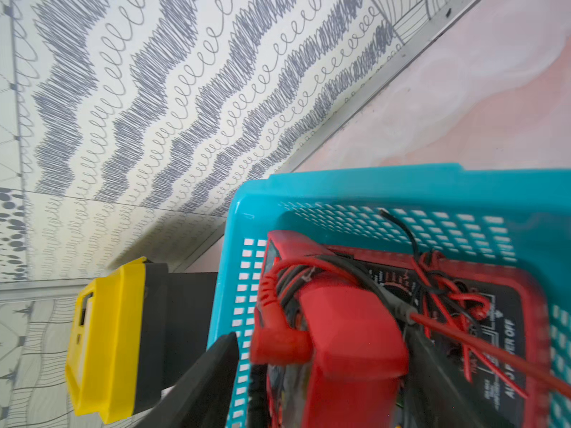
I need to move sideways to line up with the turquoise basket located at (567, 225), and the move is 0.086 m to the right.
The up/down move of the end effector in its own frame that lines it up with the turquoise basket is 0.046 m up.
